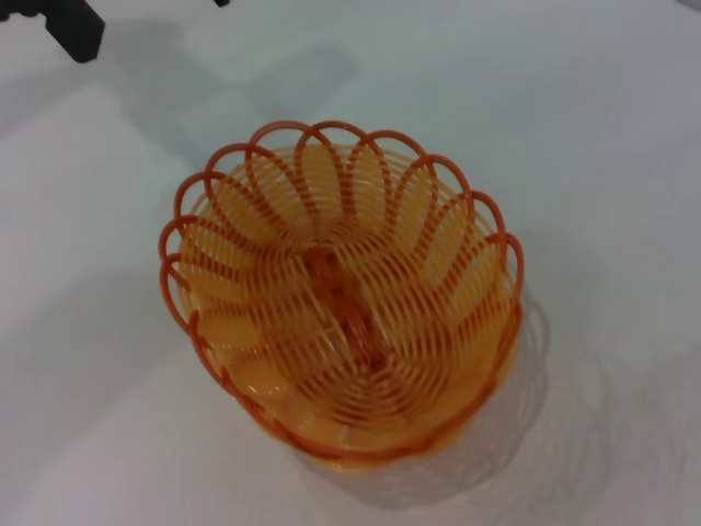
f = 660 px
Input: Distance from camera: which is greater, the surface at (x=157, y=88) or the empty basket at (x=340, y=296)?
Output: surface at (x=157, y=88)
